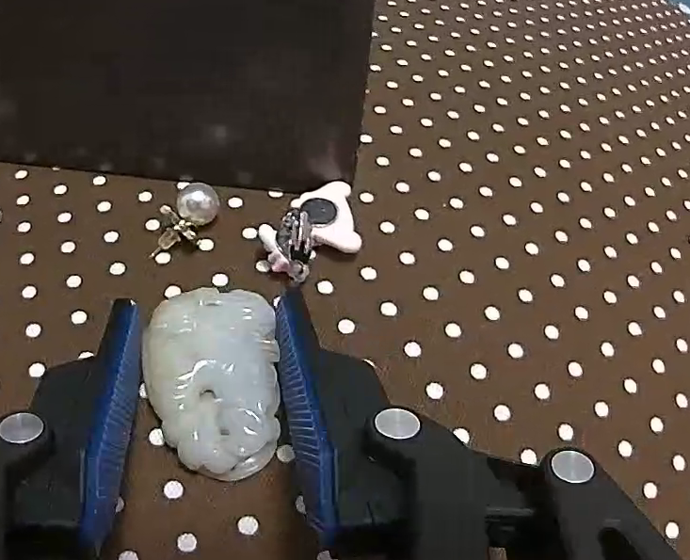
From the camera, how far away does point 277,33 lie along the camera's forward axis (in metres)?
0.125

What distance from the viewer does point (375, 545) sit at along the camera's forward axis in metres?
0.072

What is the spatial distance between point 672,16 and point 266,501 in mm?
341

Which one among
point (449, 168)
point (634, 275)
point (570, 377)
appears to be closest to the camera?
point (570, 377)

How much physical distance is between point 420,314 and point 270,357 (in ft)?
0.131

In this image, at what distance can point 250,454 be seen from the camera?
0.110 meters

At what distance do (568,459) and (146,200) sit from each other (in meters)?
0.129

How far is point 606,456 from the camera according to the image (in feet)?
0.402

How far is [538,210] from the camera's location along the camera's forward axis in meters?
0.170

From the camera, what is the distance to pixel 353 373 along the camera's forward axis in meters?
0.097

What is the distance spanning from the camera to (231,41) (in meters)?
0.127

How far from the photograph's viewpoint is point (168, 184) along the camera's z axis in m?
0.162

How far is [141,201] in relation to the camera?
0.157 meters

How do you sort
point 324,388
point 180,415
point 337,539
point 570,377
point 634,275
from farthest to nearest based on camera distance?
point 634,275
point 570,377
point 180,415
point 324,388
point 337,539

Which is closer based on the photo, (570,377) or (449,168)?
(570,377)

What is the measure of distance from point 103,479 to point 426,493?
0.043 metres

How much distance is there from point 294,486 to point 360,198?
0.085 meters

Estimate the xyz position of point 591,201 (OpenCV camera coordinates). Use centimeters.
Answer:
(8.1, -2.1, 17.5)

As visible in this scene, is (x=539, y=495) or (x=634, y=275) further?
(x=634, y=275)

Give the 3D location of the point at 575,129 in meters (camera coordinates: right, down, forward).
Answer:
(0.087, -0.051, 0.199)

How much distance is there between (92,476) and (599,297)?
0.435ft

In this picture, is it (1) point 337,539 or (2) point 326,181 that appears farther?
(2) point 326,181

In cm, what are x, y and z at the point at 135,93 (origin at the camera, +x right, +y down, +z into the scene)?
(-5.4, -4.8, 13.9)
